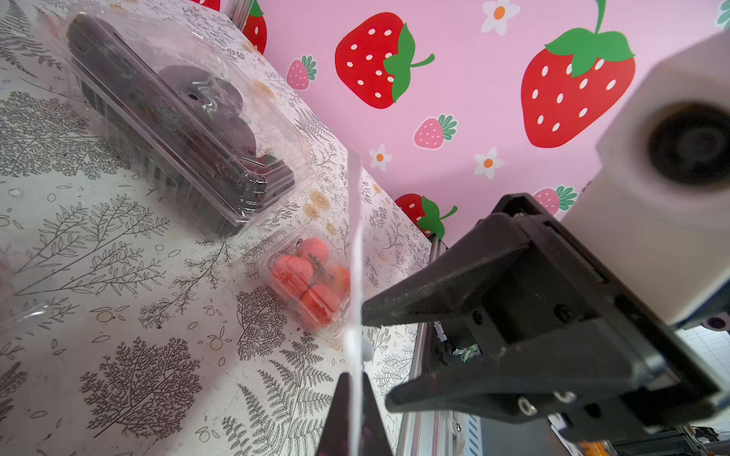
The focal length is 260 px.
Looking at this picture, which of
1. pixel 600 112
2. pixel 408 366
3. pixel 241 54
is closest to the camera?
pixel 408 366

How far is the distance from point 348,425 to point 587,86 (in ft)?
2.112

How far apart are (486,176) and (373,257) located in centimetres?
34.5

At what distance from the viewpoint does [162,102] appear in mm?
196

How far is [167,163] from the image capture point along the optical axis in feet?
0.658

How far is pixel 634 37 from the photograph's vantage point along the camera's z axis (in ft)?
1.365

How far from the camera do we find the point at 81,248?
17.8cm

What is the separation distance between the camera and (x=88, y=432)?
0.136 m

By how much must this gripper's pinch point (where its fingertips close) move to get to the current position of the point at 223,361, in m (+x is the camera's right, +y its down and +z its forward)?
(-0.102, 0.039, 0.100)

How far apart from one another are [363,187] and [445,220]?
0.776 feet

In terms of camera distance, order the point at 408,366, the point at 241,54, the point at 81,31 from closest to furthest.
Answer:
the point at 81,31, the point at 408,366, the point at 241,54

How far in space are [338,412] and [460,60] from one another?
2.015 ft

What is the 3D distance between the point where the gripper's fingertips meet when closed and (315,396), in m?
0.158

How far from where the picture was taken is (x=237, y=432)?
0.177m

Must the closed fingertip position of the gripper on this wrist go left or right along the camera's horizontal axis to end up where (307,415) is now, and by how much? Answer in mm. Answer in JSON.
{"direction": "left", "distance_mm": 41}

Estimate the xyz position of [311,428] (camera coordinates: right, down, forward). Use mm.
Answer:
(-37, 147, 208)

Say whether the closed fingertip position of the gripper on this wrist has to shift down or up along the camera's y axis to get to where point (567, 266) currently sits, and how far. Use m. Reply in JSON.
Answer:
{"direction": "up", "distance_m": 0.039}

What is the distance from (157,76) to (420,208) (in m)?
0.552

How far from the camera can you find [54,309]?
153 millimetres

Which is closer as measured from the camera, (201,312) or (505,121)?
(201,312)

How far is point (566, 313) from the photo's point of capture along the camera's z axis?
10.4 cm

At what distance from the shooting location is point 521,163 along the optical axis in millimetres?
537

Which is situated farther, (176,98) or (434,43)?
(434,43)

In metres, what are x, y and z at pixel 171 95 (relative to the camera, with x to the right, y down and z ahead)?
(-0.145, -0.104, 0.200)

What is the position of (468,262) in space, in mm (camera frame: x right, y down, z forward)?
(51, 11, 116)

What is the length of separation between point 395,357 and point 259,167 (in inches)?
10.02

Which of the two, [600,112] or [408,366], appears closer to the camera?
[408,366]
